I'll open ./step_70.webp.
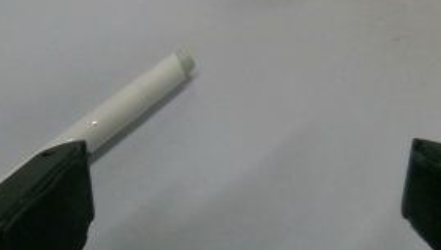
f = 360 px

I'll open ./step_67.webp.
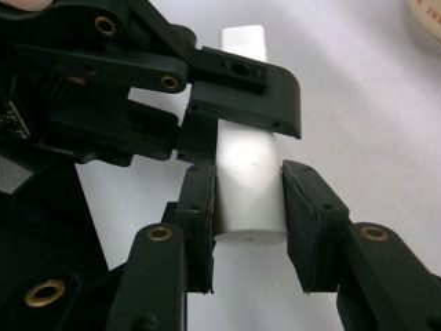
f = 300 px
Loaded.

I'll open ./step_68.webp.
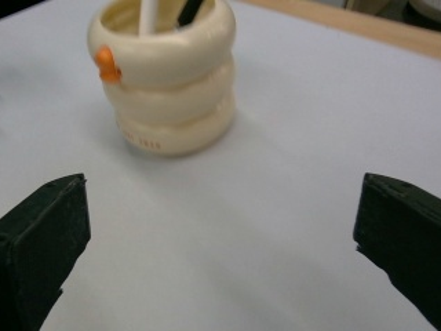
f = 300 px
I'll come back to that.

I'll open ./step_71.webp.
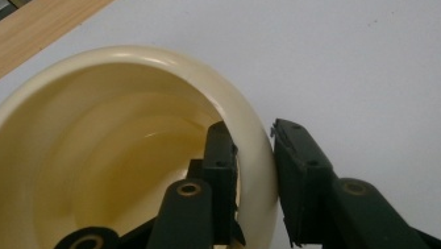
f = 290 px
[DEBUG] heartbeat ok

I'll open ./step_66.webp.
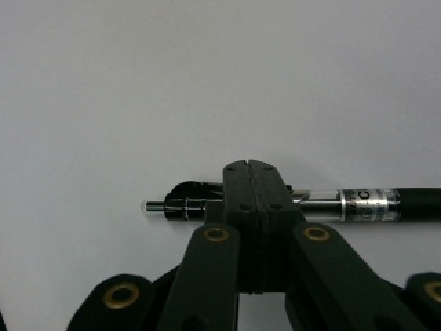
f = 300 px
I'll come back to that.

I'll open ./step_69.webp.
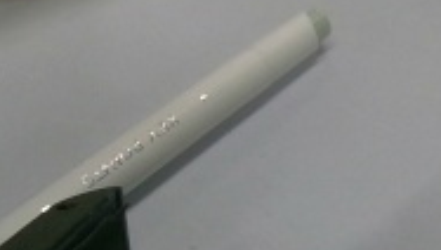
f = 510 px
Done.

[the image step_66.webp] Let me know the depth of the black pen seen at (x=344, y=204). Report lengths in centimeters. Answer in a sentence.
The black pen seen at (x=344, y=204) sits about 9.8 cm away.
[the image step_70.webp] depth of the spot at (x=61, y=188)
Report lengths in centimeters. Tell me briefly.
Somewhere near 7.5 cm.
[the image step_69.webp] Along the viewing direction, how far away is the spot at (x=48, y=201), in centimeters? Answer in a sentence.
That's 11.5 cm.
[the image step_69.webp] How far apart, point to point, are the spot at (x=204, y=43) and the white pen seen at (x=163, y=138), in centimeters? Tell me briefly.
~4.6 cm
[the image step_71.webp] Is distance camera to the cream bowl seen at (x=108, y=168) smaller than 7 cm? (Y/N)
N
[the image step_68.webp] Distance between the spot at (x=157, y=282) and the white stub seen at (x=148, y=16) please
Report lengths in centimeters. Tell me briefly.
Straight line: 17.1 cm.
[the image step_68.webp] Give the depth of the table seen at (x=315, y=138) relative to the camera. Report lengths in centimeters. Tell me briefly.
Depth: 25.3 cm.
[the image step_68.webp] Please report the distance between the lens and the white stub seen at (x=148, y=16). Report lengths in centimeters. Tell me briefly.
Estimated at 19.6 cm.
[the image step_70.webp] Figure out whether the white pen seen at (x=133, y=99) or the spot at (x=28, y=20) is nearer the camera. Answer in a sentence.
That's the white pen seen at (x=133, y=99).
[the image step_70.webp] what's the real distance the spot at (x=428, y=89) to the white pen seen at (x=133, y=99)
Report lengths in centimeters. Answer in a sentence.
My estimate is 13.9 cm.
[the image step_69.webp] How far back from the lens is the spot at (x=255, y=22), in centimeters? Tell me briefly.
Approximately 17.5 cm.
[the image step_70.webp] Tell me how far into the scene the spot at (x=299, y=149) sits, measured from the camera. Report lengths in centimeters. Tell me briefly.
Roughly 14.8 cm from the viewpoint.
